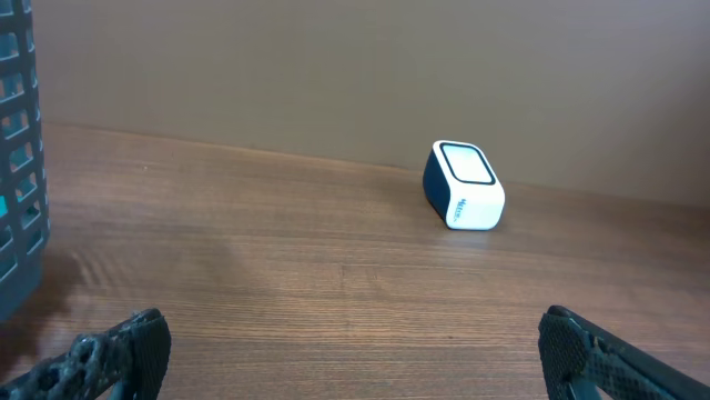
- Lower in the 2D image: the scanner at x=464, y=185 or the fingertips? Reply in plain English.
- The fingertips are lower in the 2D image.
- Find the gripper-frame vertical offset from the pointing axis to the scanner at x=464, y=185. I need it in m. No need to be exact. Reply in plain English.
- The up/down offset of the scanner at x=464, y=185 from the tool axis, in gripper coordinates, is 0.13 m down.
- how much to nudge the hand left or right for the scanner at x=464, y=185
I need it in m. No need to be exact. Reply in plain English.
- The side offset from the fingertips to the scanner at x=464, y=185 works out to 0.15 m to the right.
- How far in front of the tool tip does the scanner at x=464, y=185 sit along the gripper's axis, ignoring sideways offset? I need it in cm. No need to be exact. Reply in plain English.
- To be level with the scanner at x=464, y=185, the gripper must still advance 38 cm.
